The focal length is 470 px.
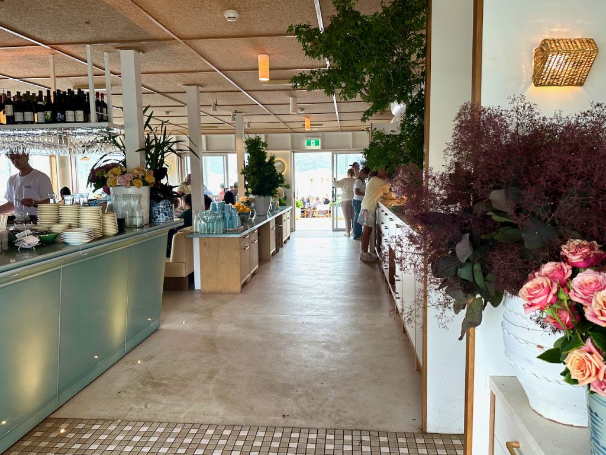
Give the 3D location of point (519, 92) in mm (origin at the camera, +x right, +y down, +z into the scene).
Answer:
(770, -480, 1650)

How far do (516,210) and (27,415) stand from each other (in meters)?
2.90

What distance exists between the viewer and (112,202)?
4480mm

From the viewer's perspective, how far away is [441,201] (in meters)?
1.39

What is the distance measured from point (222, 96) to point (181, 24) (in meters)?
3.62

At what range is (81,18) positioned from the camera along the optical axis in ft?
12.5

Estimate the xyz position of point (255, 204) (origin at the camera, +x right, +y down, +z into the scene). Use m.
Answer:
(-0.88, -0.42, 8.59)

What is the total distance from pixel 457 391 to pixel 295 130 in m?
10.7

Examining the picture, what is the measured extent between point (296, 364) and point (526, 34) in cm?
293

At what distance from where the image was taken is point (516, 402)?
4.55 feet

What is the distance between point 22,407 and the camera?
269 centimetres

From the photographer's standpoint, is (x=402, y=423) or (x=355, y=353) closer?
(x=402, y=423)

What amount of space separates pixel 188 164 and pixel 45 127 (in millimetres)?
10417

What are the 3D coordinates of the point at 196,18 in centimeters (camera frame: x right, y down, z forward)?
(-91, -177, 395)

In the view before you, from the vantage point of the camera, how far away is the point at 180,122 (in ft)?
35.8

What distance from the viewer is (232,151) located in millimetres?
13969

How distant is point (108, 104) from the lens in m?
4.74

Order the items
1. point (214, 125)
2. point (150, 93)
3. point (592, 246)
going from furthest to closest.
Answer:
point (214, 125), point (150, 93), point (592, 246)

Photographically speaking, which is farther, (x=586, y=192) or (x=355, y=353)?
(x=355, y=353)

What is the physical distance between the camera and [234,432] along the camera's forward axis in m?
2.80

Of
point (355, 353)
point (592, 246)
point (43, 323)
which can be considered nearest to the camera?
point (592, 246)

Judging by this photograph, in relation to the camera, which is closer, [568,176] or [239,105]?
[568,176]

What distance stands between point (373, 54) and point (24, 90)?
6.00m
